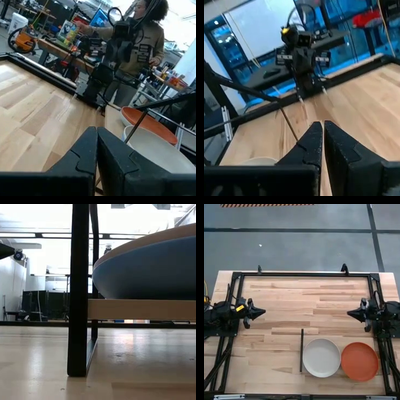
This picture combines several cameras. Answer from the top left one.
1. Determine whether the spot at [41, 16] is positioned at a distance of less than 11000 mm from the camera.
Yes.
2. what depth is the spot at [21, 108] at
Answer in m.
0.466 m.
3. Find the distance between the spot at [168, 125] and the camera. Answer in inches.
31.1 in.
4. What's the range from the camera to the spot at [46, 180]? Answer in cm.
3.3 cm.
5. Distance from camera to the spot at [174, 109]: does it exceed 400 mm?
Yes.
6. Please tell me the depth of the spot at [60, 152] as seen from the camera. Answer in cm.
39.5 cm.
